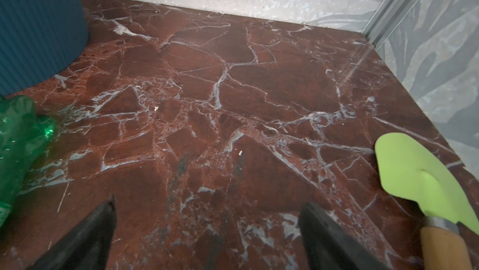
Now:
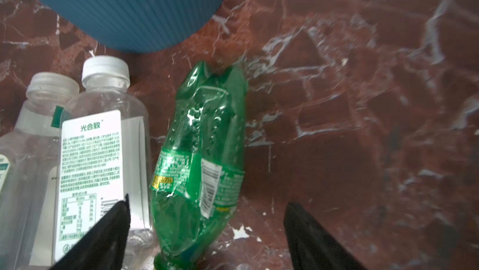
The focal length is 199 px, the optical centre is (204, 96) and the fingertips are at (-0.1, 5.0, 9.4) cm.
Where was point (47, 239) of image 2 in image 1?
out of view
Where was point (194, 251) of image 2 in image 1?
out of view
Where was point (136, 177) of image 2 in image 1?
out of view
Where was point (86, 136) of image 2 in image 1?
out of view
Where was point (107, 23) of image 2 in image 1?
out of view
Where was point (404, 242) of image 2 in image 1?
[177, 262]
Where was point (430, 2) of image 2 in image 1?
[216, 74]
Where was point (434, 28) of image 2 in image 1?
[217, 88]
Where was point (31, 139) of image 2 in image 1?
out of view
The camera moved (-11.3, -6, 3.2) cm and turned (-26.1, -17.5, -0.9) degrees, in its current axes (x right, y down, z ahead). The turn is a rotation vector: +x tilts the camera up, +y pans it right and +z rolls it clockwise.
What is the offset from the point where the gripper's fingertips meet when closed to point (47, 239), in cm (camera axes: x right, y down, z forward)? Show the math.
Same point in image 1: out of view, so can't triangulate
Depth ~ 15.0 cm
Right of the camera ~ -11.8 cm
Down from the camera ~ 10.1 cm
Offset = (right, down, depth) - fingertips = (-11.8, 10.1, 15.0) - (-0.1, 5.0, 9.4) = (-11.7, 5.1, 5.6) cm
Between the fingers? no
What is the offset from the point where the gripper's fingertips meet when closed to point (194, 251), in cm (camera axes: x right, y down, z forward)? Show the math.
Same point in image 1: out of view, so can't triangulate
Depth ~ 13.6 cm
Right of the camera ~ -0.7 cm
Down from the camera ~ 9.9 cm
Offset = (right, down, depth) - fingertips = (-0.7, 9.9, 13.6) - (-0.1, 5.0, 9.4) = (-0.6, 4.9, 4.2) cm
Between the fingers? no
